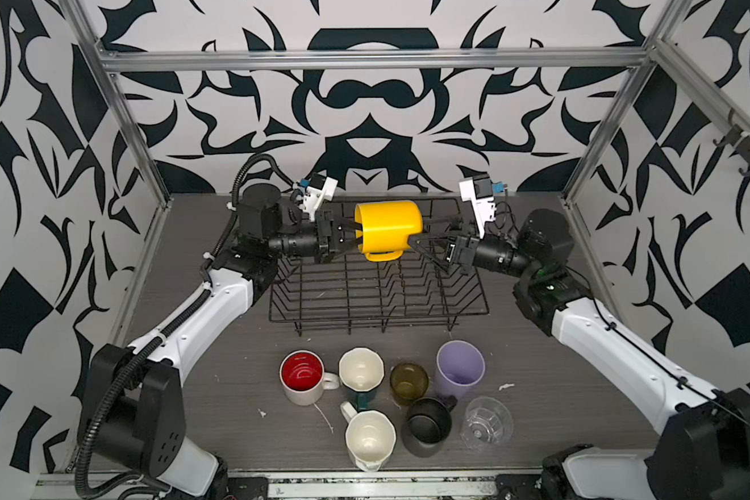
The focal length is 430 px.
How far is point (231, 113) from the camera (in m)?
1.07
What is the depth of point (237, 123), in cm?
110.3
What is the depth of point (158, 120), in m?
1.10
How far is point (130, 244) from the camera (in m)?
1.14
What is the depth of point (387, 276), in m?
1.00
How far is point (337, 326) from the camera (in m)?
0.97
